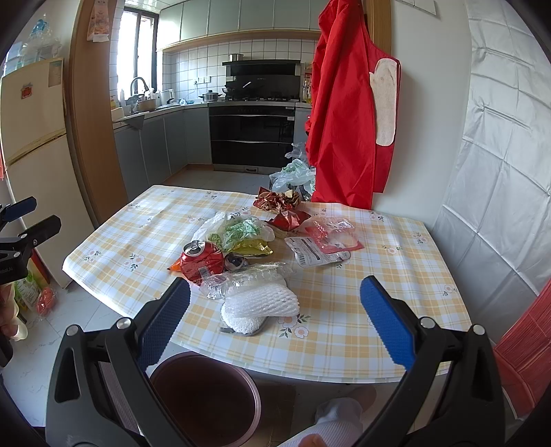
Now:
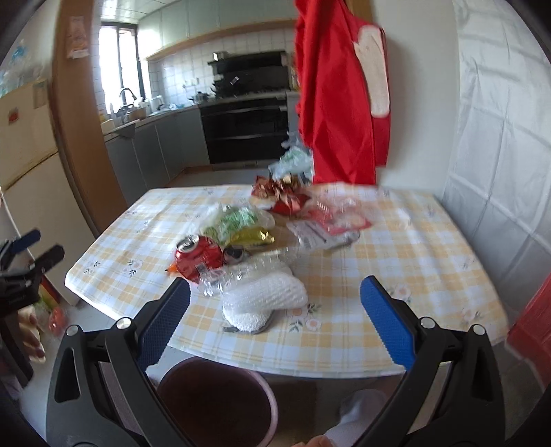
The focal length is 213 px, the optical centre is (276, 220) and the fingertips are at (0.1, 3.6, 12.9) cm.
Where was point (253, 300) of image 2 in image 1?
[253, 306]
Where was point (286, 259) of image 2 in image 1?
[282, 272]
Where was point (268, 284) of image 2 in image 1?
[266, 293]
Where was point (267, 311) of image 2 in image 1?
[262, 316]
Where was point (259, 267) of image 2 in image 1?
[258, 277]
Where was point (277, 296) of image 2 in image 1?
[274, 305]
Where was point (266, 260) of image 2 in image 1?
[265, 271]
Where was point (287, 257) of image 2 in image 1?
[284, 270]
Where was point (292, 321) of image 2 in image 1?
[282, 327]
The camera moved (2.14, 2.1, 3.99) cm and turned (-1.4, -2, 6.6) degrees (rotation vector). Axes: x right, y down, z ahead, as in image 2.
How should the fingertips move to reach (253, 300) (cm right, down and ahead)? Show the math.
Same point in image 1: (253, 306)
Lens distortion: small
With the camera's turn undone = (253, 306) rotated by (1.4, 2, -6.6) degrees = (270, 301)
Disparity in x = 270 − 253 = 17 px
Pixels from centre = 270 − 276 = -6 px
Depth = (focal length × move right − pixels from centre × move ahead) ÷ disparity = (213 × 2.14 − (-6) × 3.99) ÷ 17 = (455.82 − (-23.94)) ÷ 17 = 479.76 ÷ 17 = 28.2 cm
Right of the camera ≈ -3.1 cm
Down from the camera ≈ 11.2 cm
Offset = (right, down, depth) − fingertips = (-3.1, 11.2, 28.2) − (0.1, 3.6, 12.9) = (-3.2, 7.6, 15.3) cm
If I closed now, would that point be between the fingertips? no
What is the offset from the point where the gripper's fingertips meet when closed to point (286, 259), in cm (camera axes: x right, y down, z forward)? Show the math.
Same point in image 1: (282, 272)
Lens distortion: small
With the camera's turn undone = (282, 272) rotated by (1.4, 2, -6.6) degrees = (295, 265)
Disparity in x = 295 − 286 = 9 px, too small to triangulate
Depth ≈ 38.1 cm
Right of the camera = (x − centre x) × depth ÷ focal length = (286 − 276) × 38.1 ÷ 213 = 1.8 cm
Down from the camera = (y − centre y) × depth ÷ focal length = (259 − 220) × 38.1 ÷ 213 = 7.0 cm
Offset = (right, down, depth) − fingertips = (1.8, 7.0, 38.1) − (0.1, 3.6, 12.9) = (1.7, 3.4, 25.2) cm
If I closed now, would that point be between the fingertips? no
